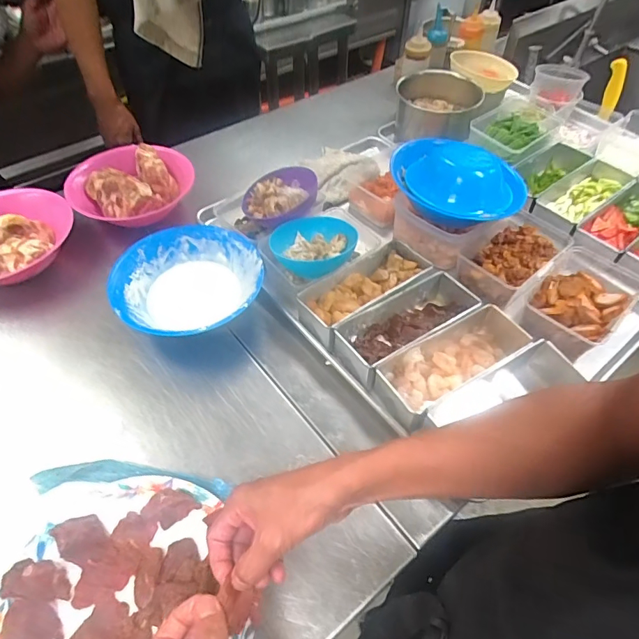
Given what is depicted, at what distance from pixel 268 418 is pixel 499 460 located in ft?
1.019

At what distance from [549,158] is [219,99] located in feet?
2.657

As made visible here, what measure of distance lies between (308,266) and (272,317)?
104 mm

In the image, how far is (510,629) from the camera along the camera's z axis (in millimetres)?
244

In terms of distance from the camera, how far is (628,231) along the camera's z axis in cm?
75.7

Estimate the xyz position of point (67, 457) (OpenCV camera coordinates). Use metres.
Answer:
(-0.310, 0.170, 0.553)

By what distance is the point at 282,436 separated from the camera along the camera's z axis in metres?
0.574

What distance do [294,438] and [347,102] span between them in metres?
0.836

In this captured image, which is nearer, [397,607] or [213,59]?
[397,607]

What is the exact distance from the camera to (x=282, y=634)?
0.450 meters

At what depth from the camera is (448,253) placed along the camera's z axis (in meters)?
0.724

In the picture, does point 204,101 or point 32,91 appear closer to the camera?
point 204,101

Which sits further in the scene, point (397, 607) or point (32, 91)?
point (32, 91)

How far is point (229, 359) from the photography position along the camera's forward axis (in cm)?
64.9

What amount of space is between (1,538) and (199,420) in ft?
0.789

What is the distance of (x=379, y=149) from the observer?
939mm

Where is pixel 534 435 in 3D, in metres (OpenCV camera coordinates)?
(0.174, 0.094, 0.365)

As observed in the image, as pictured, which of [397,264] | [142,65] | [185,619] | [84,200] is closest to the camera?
[185,619]

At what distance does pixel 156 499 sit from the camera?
49.7cm

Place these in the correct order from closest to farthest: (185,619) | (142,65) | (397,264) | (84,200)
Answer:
(185,619) < (397,264) < (84,200) < (142,65)

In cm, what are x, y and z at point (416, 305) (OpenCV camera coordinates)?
(15.3, -2.2, 71.3)

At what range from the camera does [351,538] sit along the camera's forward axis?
0.502 metres
